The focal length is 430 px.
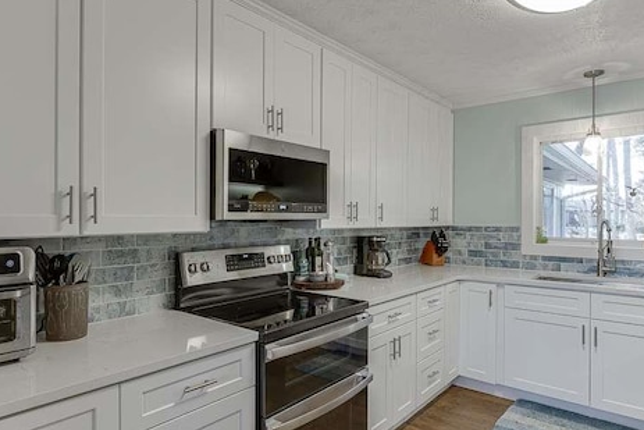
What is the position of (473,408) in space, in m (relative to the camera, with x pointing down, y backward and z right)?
(1.37, -3.10, 1.07)

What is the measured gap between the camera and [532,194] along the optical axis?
11.9 ft

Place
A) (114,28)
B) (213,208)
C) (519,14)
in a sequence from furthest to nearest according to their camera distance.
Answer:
(519,14) > (213,208) > (114,28)

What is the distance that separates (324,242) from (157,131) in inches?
59.1

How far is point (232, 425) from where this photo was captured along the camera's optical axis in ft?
5.14

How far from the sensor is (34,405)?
3.46 feet

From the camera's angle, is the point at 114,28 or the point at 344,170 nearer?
the point at 114,28

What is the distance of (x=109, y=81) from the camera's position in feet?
4.92

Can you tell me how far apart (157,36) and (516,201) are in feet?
10.2

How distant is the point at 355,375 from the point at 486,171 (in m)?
2.45

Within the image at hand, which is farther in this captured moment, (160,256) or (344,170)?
(344,170)

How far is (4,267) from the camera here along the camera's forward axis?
4.08 ft

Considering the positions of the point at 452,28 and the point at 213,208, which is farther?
the point at 452,28

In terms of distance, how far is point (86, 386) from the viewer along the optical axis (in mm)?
1154

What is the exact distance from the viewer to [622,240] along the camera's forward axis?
129 inches

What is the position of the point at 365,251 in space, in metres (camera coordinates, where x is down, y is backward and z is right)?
(0.27, -3.18, 0.31)

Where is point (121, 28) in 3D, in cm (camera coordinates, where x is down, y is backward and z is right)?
(-67, -153, -73)

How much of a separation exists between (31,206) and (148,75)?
2.09 feet

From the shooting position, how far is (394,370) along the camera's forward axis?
8.32ft

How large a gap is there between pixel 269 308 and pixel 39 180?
1140mm

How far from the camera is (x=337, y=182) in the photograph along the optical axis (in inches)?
102

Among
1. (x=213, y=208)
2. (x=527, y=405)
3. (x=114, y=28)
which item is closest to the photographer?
(x=114, y=28)

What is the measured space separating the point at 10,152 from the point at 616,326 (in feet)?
10.8
